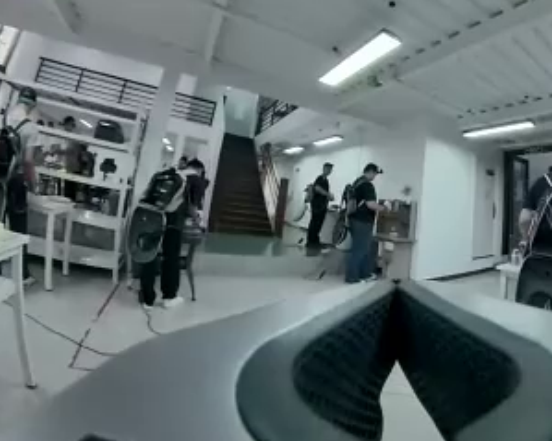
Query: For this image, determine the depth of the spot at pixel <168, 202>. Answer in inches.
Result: Around 99.7 in.
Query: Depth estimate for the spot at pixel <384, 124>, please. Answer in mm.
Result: Around 4389 mm.
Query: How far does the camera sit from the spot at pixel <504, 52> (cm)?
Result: Around 173.8 cm.
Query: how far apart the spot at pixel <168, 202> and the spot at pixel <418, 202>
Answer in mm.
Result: Around 3275 mm.
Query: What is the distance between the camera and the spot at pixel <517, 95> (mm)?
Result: Around 2429 mm.
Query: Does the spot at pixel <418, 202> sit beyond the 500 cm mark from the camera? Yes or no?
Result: No.
